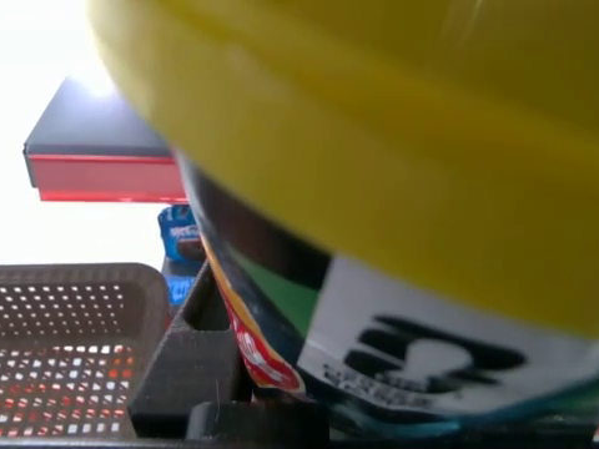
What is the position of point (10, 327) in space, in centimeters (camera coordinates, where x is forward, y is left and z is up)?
(32.9, 23.4, -8.3)

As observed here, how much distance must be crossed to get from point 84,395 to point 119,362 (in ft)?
0.112

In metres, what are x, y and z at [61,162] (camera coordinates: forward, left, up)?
(0.319, 0.186, 0.048)

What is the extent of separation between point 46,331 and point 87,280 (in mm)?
72

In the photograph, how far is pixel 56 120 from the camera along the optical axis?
34.0 centimetres

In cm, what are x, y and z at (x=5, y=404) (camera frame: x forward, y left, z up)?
(31.3, 22.7, -13.9)

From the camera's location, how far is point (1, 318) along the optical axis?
0.322 meters

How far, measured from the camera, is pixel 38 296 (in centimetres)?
31.3

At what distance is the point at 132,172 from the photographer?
0.328 m

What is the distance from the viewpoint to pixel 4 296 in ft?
1.013

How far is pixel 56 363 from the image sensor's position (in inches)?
13.07

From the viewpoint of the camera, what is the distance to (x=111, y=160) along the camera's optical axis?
321 millimetres

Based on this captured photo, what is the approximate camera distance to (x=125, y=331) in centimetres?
33.8

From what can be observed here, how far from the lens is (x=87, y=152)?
32.0 centimetres
